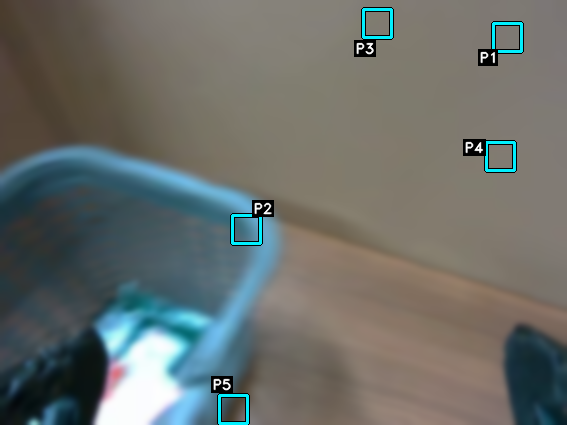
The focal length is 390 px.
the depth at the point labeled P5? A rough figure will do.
approx. 52 cm

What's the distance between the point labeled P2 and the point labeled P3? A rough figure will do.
approx. 27 cm

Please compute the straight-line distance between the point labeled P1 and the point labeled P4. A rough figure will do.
approx. 15 cm

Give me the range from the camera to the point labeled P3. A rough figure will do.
approx. 42 cm

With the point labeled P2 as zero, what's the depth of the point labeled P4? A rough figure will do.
approx. 9 cm

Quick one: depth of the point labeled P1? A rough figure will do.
approx. 38 cm

